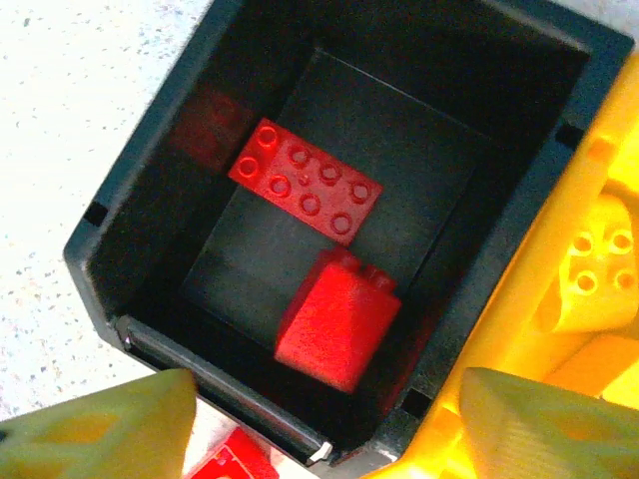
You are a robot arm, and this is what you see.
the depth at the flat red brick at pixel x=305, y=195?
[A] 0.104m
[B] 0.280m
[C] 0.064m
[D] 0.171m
[D]
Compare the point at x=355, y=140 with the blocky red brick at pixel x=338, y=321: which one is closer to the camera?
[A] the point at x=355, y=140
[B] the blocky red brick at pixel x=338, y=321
[B]
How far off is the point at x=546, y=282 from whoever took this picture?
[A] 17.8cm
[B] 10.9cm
[B]
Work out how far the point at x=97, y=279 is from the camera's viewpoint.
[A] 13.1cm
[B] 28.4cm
[A]
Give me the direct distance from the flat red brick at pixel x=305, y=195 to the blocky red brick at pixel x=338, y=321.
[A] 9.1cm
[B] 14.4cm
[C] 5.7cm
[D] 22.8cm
[C]
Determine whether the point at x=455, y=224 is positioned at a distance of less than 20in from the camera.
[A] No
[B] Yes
[B]
